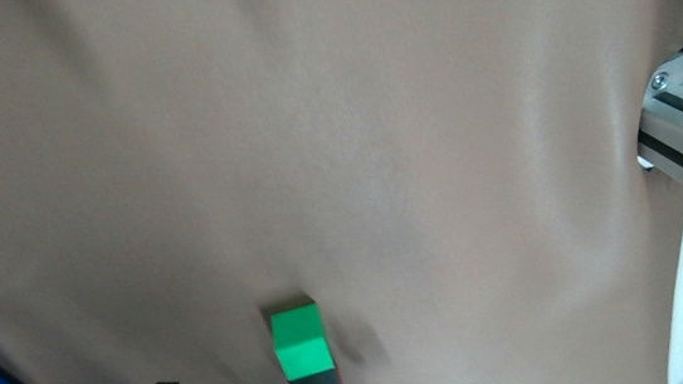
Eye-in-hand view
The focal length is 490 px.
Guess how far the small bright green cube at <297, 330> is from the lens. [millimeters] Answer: 338 millimeters
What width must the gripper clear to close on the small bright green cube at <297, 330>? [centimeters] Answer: 3.5 centimeters
